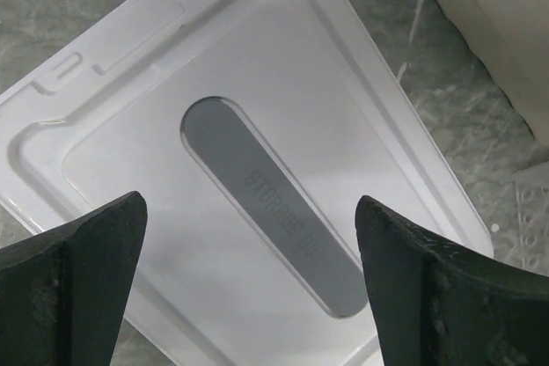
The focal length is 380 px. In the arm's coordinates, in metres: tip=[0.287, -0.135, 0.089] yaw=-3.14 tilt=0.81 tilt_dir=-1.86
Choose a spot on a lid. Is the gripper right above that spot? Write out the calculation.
Lid: at (220, 104)
Going straight down, the gripper lands at: (215, 170)
Offset right in the picture ≈ 0.003 m
Offset up in the picture ≈ 0.039 m
Picture right, in the arm's axes = (cos(yaw), sin(yaw)) = (cos(-3.14), sin(-3.14)) = (-1.000, -0.002)
Picture up, in the arm's axes = (-sin(yaw), cos(yaw)) = (0.002, -1.000)
Move = offset right × picture right + offset up × picture up = 0.003 × (-1.000, -0.002) + 0.039 × (0.002, -1.000) = (-0.003, -0.039) m
New position = tip + move = (0.287, -0.135) + (-0.003, -0.039) = (0.284, -0.174) m
Length of the move = √((-0.003)² + (-0.039)²) = 0.039 m
Lined up (within 0.02 m)? 0.039 ≥ 0.02, so no
